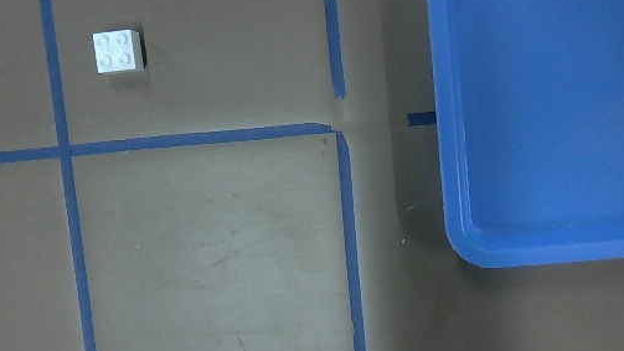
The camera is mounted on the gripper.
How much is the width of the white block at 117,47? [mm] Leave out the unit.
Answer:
35
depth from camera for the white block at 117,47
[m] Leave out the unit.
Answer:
0.469
